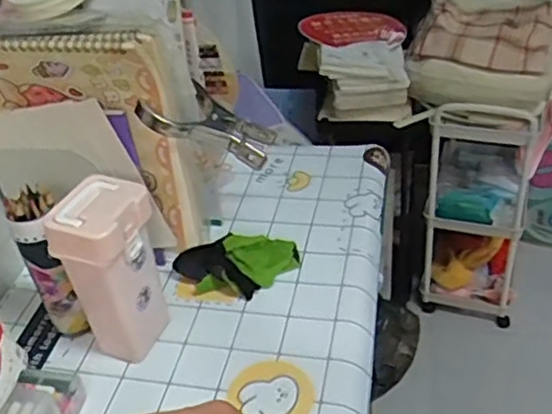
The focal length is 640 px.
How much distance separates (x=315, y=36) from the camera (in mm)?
1478

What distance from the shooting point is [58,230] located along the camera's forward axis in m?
0.539

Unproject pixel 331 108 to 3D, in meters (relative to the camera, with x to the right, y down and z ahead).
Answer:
(0.117, -0.208, 1.357)

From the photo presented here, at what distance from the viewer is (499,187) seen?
5.094 feet

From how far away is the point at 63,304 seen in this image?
25.48 inches

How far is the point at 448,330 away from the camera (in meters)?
1.619

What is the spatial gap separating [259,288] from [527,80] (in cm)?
83.4

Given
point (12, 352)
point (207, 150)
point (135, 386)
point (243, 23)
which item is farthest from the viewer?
point (243, 23)

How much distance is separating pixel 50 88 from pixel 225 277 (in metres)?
0.265

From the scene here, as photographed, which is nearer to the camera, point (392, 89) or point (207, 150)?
point (207, 150)

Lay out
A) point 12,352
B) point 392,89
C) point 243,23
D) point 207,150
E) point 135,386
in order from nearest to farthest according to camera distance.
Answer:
point 12,352 → point 135,386 → point 207,150 → point 392,89 → point 243,23

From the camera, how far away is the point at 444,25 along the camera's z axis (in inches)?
52.97

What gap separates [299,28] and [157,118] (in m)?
0.929

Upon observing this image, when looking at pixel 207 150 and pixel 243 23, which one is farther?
pixel 243 23

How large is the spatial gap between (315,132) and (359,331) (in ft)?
2.789

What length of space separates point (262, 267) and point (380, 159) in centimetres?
28.4

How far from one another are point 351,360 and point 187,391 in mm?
162

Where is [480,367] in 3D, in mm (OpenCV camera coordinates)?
(509, 401, 1613)

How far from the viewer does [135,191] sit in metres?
0.572

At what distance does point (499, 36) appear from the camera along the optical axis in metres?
1.290

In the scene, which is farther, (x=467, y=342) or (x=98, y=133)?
(x=467, y=342)

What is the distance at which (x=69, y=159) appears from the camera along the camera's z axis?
674 millimetres

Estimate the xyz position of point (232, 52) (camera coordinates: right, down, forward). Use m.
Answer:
(-0.111, -0.391, 1.627)
